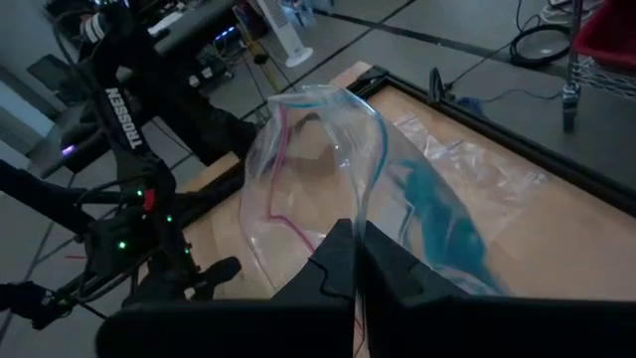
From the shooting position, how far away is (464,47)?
2121 mm

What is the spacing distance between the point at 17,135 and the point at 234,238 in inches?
198.44

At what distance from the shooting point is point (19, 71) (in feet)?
13.52

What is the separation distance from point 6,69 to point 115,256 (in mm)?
5380

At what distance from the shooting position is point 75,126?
3.116ft

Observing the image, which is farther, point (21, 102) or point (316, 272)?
point (21, 102)

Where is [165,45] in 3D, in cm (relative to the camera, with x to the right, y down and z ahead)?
(-42.9, -37.3, 88.6)

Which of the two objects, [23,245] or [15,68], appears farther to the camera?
[15,68]

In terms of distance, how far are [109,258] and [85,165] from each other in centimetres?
69.3

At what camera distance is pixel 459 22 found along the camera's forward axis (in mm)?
2360

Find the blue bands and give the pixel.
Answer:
(438, 224)

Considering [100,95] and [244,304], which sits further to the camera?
[100,95]

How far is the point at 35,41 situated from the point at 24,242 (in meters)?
2.83

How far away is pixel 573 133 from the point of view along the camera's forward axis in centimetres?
132.0

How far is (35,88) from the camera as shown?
4270 millimetres

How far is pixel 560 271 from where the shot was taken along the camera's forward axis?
1.166 feet

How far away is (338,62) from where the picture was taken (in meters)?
2.81

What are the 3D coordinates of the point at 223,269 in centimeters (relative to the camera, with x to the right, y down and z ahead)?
(-14.9, 13.6, 49.2)
